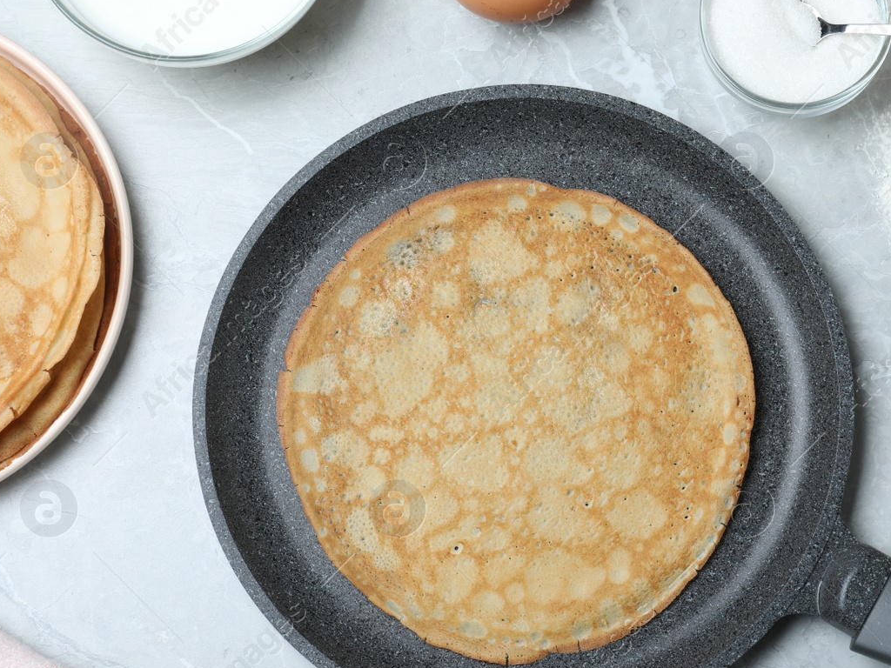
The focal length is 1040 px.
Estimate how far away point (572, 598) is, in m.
0.404
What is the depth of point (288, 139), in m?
0.426
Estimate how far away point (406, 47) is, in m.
0.427
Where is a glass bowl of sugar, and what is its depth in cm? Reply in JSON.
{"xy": [784, 23], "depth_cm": 40.3}
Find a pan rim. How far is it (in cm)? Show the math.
Pixel: (743, 636)
Edge pixels: (220, 279), (833, 541)
Size in pixels = sqrt((833 - 220)^2 + (541 - 279)^2) = 667 px
Actual size ≈ 25.2 cm
Distance from the camera = focal length * actual size / size in pixels = 1040 * 25.2 / 667 = 39.3 cm
